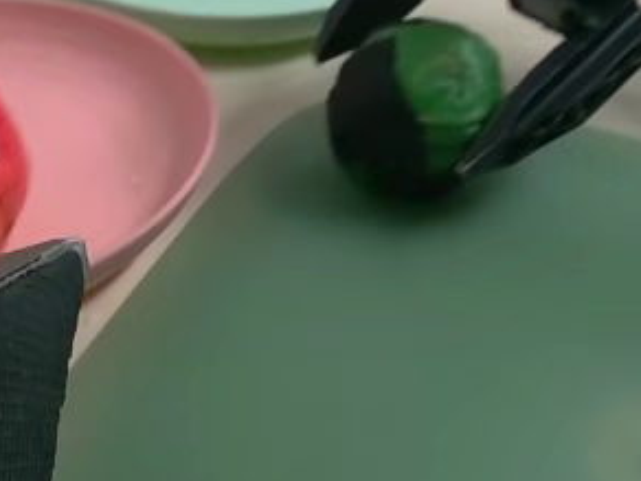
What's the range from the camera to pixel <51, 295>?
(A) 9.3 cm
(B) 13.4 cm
A
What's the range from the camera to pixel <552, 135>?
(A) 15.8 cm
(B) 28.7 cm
B
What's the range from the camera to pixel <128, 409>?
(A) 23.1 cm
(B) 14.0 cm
A
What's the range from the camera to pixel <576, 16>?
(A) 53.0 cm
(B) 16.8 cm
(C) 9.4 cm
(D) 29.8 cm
D
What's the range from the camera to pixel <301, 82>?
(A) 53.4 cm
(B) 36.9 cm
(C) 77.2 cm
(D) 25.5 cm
B
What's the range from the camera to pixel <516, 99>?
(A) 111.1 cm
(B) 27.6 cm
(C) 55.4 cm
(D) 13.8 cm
B
